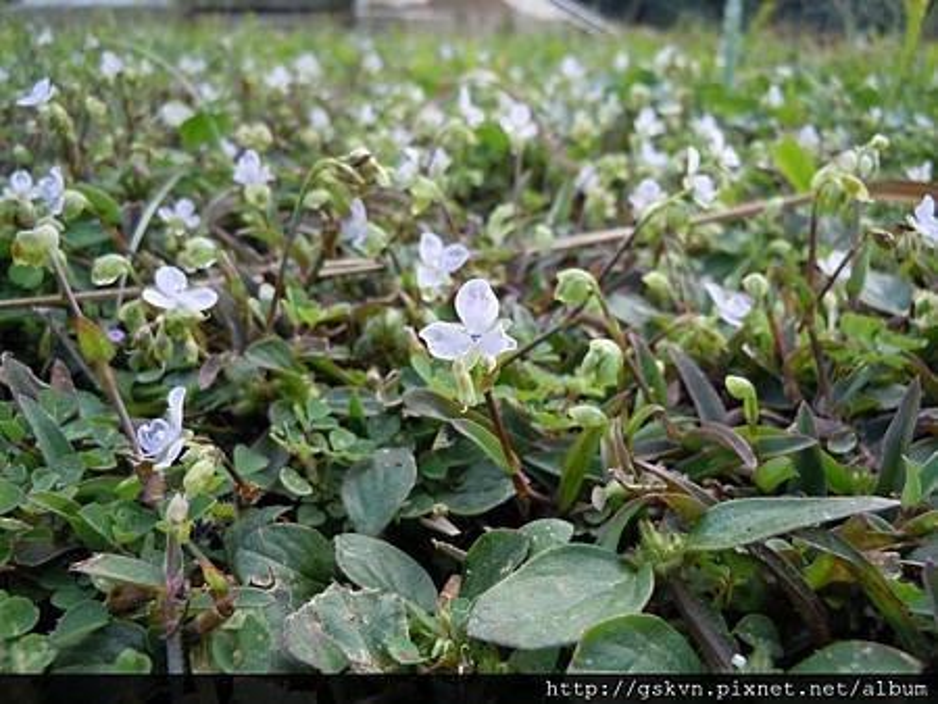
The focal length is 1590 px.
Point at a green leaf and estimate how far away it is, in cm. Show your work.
Pixel: (774, 517)
Opposite edges: (690, 534), (897, 503)
Size in the image = sqrt((897 - 690)**2 + (534 - 503)**2) = 209 px
Actual size ~ 2.4 cm
Depth = focal length * actual size / size in the image = 1590 * 2.4 / 209 = 18.3 cm
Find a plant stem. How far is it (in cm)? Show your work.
Pixel: (509, 450)
Opposite edges: (486, 392), (528, 500)
Size in the image = sqrt((528 - 486)**2 + (500 - 392)**2) = 116 px
Actual size ~ 1.6 cm
Depth = focal length * actual size / size in the image = 1590 * 1.6 / 116 = 21.9 cm
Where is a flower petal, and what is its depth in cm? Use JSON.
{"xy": [478, 307], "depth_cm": 19.7}
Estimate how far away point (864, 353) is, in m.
0.240
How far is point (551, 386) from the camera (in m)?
0.232
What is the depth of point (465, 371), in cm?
19.7
